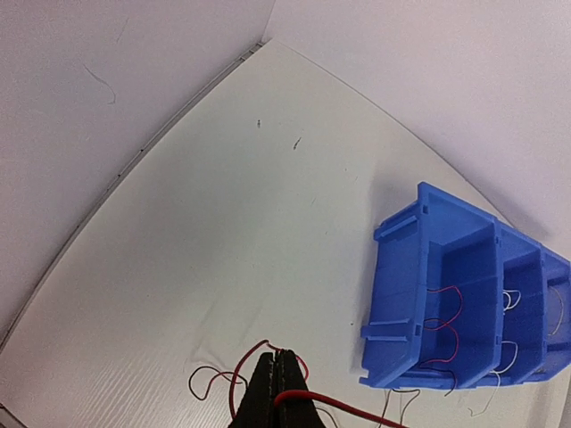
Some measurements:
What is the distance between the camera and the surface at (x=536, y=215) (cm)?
48.7

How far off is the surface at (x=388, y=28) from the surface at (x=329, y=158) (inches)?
9.2

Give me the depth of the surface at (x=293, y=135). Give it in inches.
17.3

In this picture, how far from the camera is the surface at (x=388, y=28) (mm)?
397

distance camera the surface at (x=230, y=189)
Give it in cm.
38.2

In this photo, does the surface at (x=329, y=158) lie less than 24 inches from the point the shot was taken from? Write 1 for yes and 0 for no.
1

